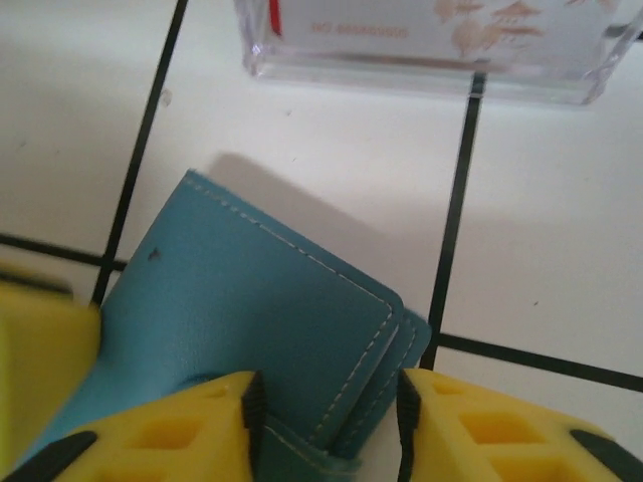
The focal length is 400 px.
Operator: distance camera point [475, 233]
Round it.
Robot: About 11 cm from the camera.
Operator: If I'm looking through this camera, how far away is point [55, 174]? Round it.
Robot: Depth: 13 cm.
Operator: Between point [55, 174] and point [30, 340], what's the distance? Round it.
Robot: Somewhere around 7 cm.
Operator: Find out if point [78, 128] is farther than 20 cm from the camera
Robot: Nope.
